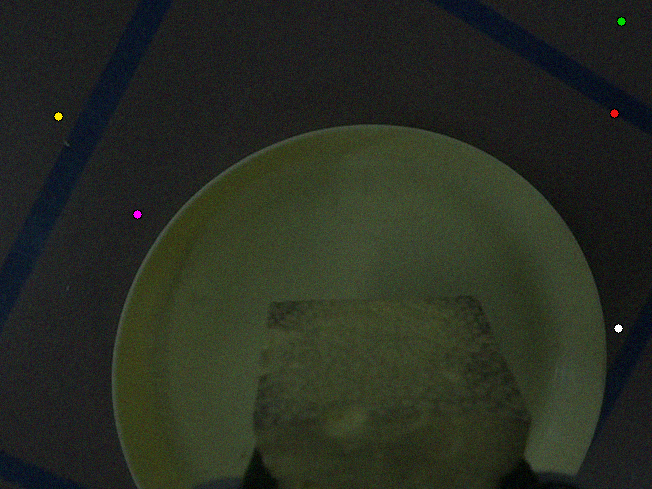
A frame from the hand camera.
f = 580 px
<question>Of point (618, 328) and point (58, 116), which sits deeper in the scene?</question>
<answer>point (618, 328)</answer>
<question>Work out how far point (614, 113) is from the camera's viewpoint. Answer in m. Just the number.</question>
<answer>0.23</answer>
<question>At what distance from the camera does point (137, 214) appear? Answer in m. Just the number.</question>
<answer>0.22</answer>
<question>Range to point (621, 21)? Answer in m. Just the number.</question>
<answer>0.23</answer>
